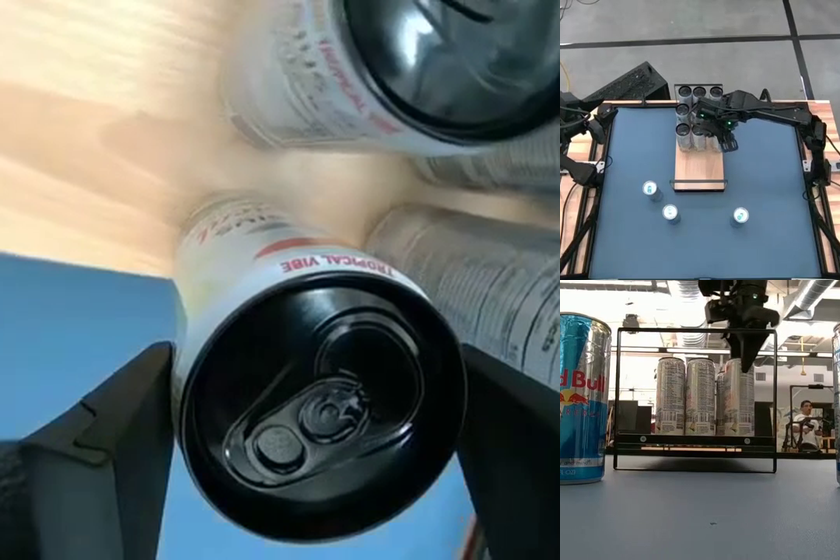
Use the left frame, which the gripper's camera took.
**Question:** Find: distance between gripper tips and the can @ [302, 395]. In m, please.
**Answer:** 0.022 m.

